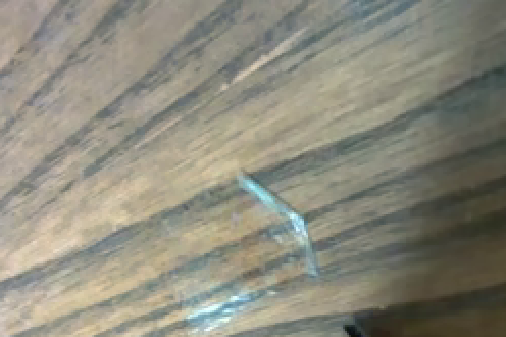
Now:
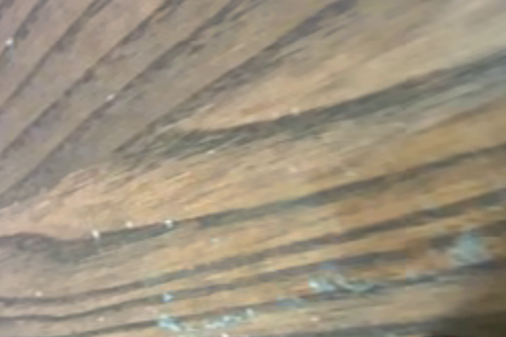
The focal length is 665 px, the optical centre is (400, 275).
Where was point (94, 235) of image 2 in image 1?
out of view
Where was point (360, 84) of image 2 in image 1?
[12, 267]
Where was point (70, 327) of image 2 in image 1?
out of view
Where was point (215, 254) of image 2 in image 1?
out of view
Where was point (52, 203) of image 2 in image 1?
out of view
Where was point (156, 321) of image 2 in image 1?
out of view
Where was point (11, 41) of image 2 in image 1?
out of view
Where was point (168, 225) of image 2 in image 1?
out of view
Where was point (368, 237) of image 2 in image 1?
out of view
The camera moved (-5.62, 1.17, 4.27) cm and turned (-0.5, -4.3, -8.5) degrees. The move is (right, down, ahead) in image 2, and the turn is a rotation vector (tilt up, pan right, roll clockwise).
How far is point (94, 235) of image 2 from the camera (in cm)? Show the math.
Match in image 1: out of view, so can't triangulate
Depth by eye ≈ 13.1 cm
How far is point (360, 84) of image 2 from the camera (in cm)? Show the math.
Match in image 1: (12, 267)
Lens distortion: small
Corrected for the turn = (12, 267) rotated by (0.5, 4.3, 8.5) degrees = (81, 210)
Shift in x = 81 - 360 = -279 px
Pixels from centre = 81 - 400 = -319 px
Depth = (focal length * move right - pixels from centre * move ahead) / shift = (665 * (-5.62) - (-319) * 4.27) / (-279) = (-3737.3 - (-1362.13)) / (-279) = -2375.17 / (-279) = 8.5 cm
